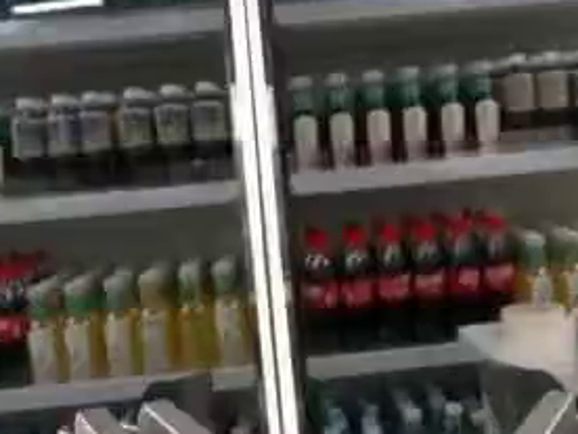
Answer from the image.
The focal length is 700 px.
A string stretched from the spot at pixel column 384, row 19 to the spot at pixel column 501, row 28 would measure 1 foot.
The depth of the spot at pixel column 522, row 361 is 3 feet.
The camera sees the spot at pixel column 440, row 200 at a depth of 5 feet.
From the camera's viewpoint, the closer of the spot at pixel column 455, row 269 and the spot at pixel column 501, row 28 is the spot at pixel column 455, row 269.
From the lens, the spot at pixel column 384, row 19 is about 5 feet away.
